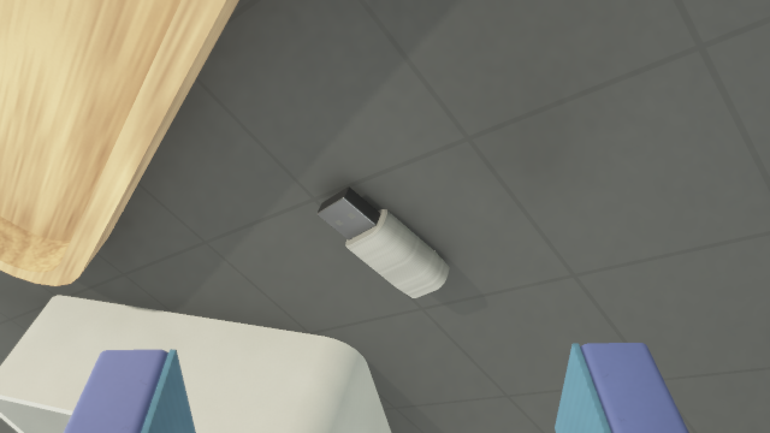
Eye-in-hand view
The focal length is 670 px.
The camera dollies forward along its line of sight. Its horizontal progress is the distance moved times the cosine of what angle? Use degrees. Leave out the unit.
40
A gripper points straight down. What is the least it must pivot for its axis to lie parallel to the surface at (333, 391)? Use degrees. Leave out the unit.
0
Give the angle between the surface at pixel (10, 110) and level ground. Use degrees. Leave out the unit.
0
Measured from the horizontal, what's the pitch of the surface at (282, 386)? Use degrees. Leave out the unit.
90
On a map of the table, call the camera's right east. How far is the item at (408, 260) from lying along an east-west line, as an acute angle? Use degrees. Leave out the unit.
43
